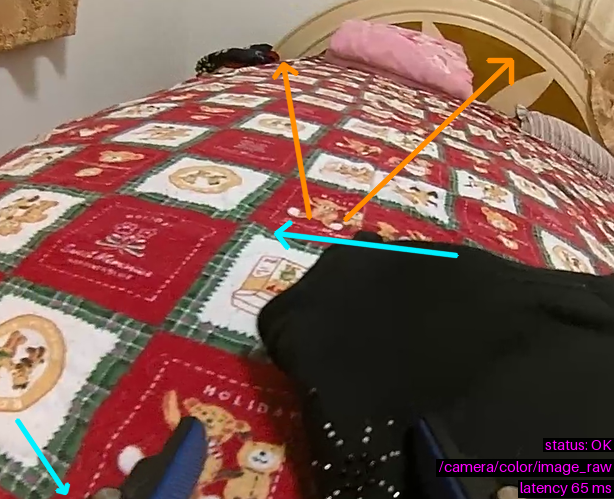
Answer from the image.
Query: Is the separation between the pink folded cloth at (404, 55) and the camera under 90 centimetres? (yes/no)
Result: no
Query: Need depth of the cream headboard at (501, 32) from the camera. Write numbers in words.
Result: one hundred thirty-seven centimetres
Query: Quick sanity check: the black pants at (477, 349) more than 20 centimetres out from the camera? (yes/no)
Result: no
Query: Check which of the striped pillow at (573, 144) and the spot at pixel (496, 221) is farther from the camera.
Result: the striped pillow at (573, 144)
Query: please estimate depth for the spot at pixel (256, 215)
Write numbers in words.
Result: twenty-four centimetres
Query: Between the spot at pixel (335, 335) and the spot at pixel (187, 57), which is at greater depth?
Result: the spot at pixel (187, 57)
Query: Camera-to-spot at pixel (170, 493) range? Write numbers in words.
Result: seven centimetres
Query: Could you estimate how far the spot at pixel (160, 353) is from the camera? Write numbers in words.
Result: fourteen centimetres
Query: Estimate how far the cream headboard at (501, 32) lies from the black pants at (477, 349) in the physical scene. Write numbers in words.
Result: one hundred eighty-six centimetres
